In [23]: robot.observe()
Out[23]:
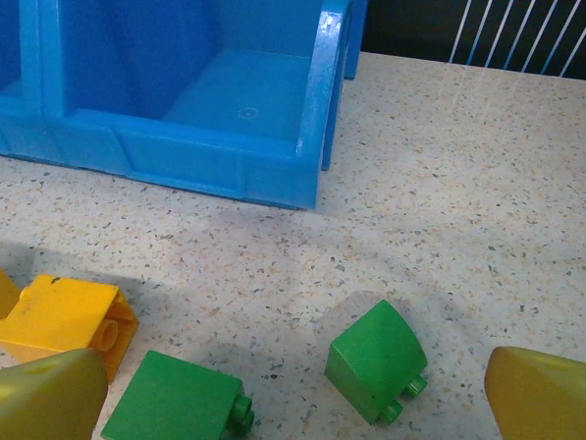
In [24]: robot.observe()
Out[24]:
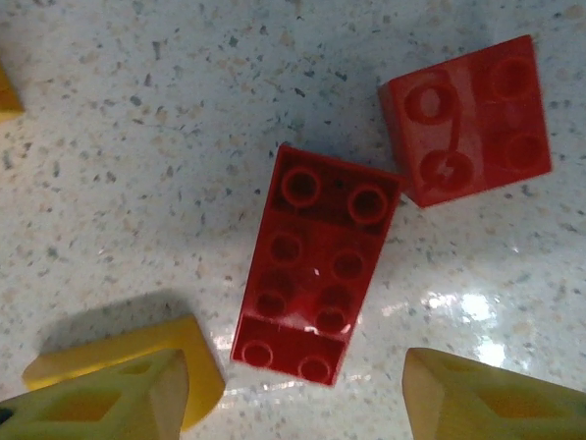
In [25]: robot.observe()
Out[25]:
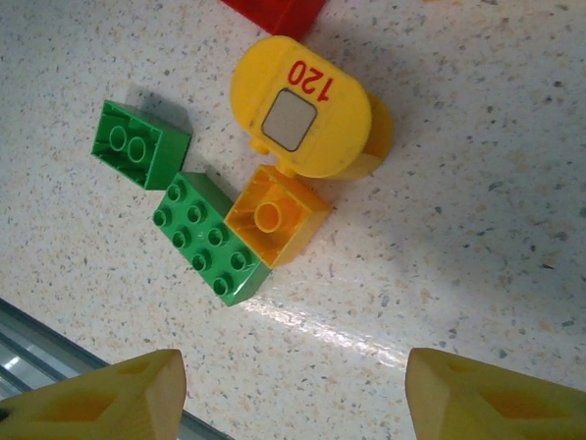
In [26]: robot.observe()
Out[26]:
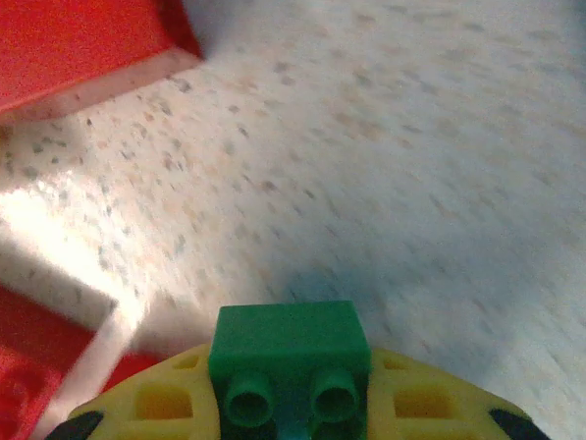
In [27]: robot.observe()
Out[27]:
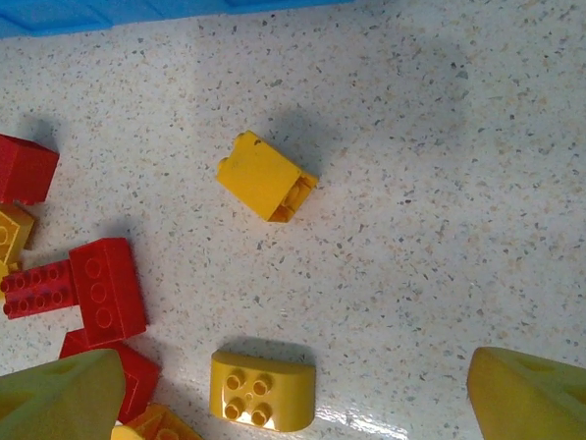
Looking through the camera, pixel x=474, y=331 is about 7 inches away.
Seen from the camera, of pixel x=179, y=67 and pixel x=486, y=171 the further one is pixel x=179, y=67.
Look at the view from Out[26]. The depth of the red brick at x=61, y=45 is 2 inches.
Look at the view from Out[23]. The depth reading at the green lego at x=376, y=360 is 6 inches.
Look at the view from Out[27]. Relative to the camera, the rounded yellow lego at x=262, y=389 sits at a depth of 8 inches.
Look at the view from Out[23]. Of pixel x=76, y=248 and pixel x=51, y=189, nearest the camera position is pixel x=76, y=248.
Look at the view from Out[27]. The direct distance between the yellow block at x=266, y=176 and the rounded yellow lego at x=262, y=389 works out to 4 inches.
